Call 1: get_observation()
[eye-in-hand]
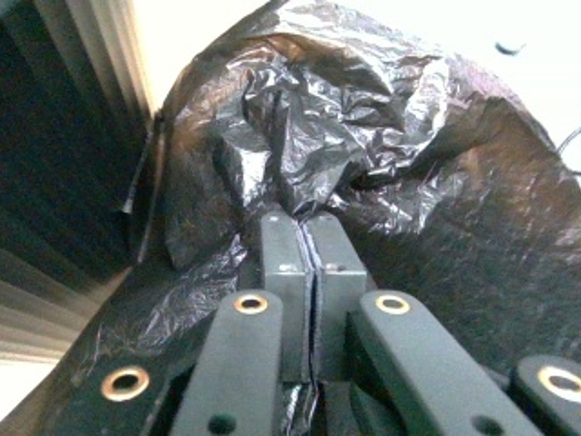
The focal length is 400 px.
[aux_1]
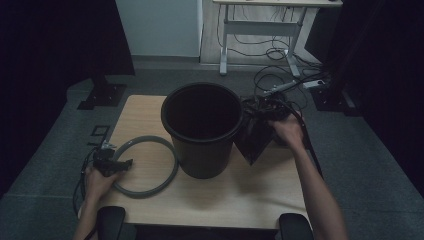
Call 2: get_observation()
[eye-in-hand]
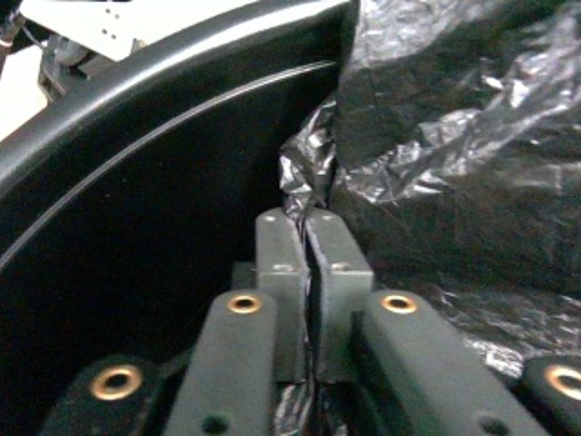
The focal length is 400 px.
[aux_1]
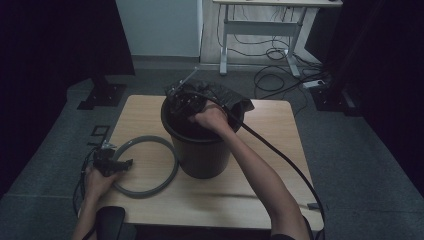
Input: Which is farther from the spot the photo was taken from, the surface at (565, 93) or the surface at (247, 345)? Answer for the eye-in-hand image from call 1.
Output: the surface at (565, 93)
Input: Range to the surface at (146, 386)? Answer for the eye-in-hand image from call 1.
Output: About 55 mm.
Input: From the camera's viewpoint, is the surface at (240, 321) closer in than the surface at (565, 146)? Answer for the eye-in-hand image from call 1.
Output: yes
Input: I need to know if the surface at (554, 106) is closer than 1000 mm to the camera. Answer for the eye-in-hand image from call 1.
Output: no
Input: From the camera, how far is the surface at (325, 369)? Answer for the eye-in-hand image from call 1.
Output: Looks like 84 mm.
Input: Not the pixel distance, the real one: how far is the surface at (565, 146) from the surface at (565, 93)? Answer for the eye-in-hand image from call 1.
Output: Looks like 216 mm.
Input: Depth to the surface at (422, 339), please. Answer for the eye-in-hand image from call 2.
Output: It's roughly 65 mm from the lens.
